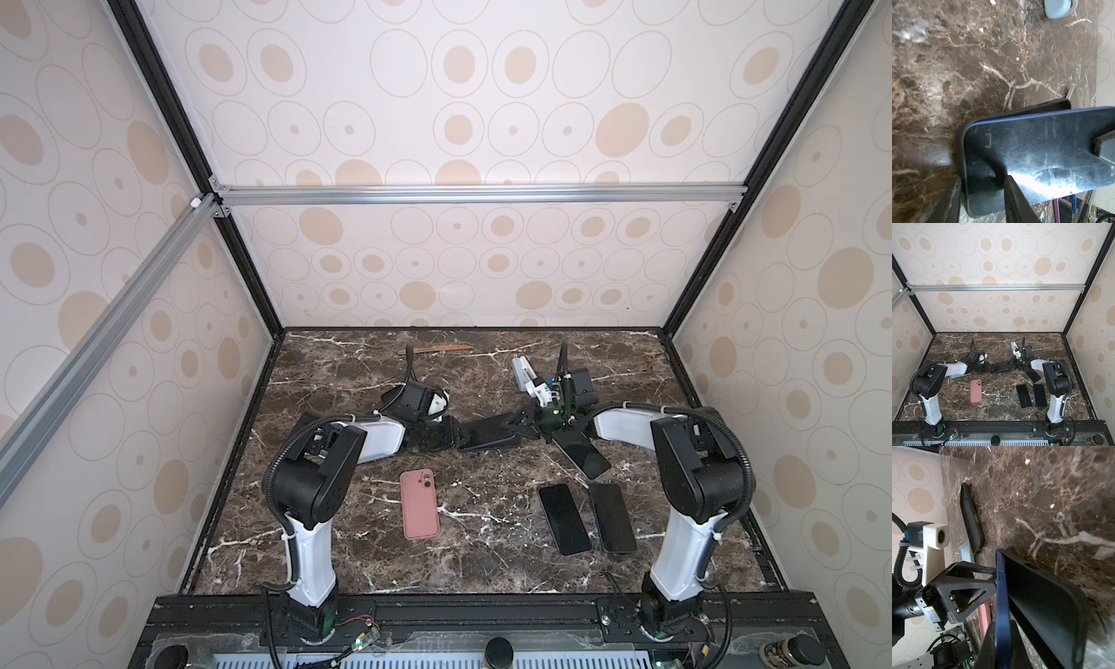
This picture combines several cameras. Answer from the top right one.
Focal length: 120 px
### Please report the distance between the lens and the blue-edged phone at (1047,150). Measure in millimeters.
Approximately 109 mm.

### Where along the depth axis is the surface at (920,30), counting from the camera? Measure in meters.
Approximately 0.069 m.

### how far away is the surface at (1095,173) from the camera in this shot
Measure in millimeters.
Approximately 129 mm.

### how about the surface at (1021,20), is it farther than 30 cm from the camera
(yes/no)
No.

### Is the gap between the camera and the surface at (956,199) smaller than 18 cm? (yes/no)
Yes.

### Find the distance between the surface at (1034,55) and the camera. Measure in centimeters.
Approximately 17.5 cm.

